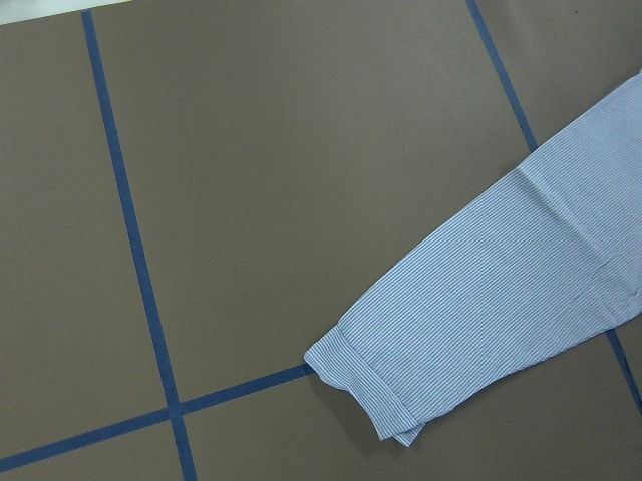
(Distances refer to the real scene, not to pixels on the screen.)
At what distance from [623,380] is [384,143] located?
0.314 meters

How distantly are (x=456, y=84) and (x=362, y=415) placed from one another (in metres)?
0.342

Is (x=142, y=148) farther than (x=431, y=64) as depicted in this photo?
No

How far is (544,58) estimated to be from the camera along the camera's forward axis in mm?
506

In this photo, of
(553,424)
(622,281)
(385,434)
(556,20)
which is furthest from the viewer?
(556,20)

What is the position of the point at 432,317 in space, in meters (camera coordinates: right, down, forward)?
(0.101, 0.067, 0.425)

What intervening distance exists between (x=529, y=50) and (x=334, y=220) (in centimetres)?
29.3

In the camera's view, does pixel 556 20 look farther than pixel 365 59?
Yes

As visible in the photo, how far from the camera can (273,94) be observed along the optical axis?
1.515 feet

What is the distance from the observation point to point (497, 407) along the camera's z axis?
412 millimetres

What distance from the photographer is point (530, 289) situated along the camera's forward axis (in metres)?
0.441

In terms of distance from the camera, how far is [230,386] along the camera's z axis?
39.4 cm

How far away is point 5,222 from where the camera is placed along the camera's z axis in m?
0.406

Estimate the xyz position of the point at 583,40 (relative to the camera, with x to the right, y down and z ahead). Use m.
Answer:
(0.292, -0.226, 0.517)

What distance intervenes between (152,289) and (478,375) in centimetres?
29.6

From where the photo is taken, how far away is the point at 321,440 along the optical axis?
39.2 centimetres

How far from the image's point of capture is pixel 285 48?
0.475 meters

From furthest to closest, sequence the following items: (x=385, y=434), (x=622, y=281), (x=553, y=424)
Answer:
(x=622, y=281), (x=553, y=424), (x=385, y=434)

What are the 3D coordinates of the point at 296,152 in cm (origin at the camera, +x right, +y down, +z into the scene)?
(-2.4, -8.7, 45.0)

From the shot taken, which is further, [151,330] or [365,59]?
[365,59]

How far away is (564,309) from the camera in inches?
17.29

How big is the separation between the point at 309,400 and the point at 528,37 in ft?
1.461

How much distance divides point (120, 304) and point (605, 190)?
1.568 ft
